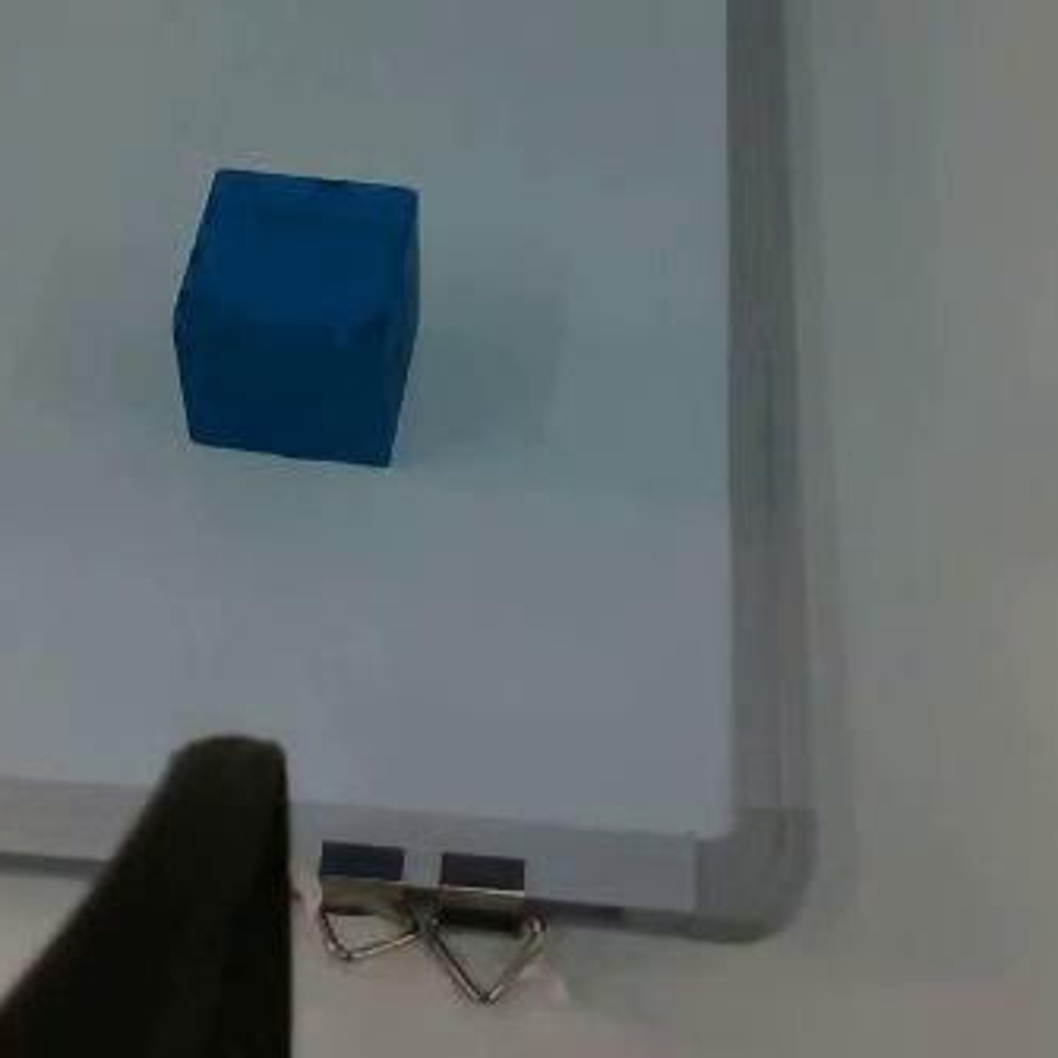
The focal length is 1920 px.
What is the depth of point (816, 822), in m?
0.404
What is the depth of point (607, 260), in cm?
50.4
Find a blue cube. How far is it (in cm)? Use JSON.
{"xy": [298, 301], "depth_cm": 42.9}
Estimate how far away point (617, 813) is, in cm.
40.1
